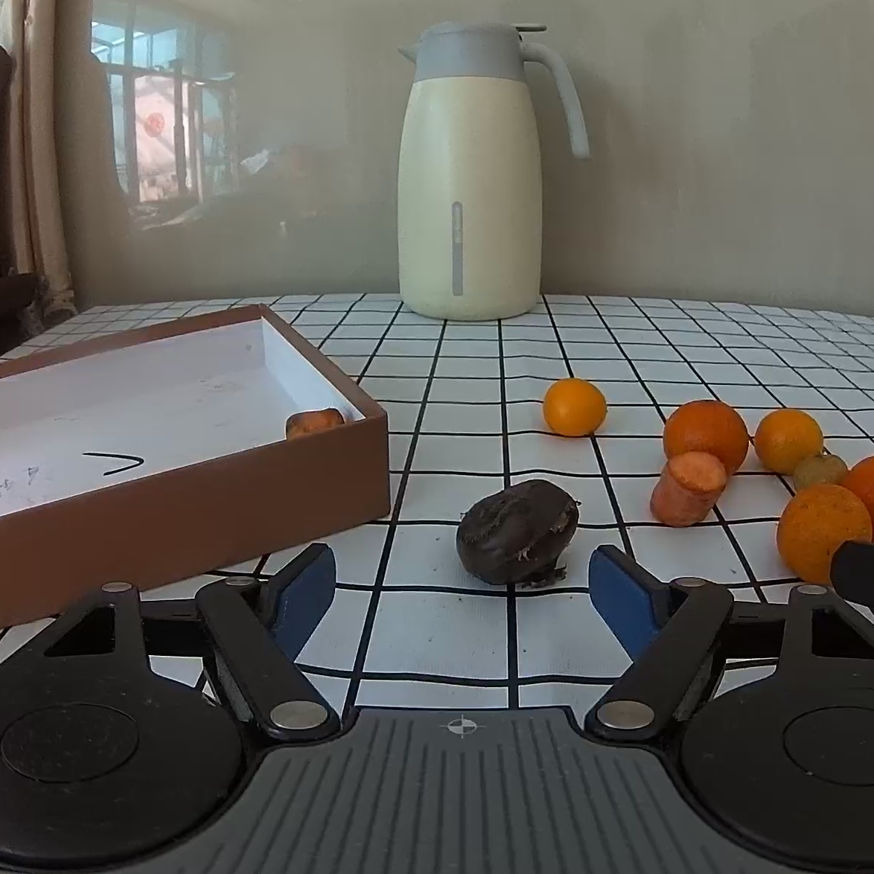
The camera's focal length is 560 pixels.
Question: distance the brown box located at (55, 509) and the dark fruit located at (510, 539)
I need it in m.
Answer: Close to 0.154 meters.

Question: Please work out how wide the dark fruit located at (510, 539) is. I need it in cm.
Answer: 4.1 centimeters

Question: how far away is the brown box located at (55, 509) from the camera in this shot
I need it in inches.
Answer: 5.8 inches, roughly.

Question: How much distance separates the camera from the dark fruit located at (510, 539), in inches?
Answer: The dark fruit located at (510, 539) sits about 7.0 inches away.

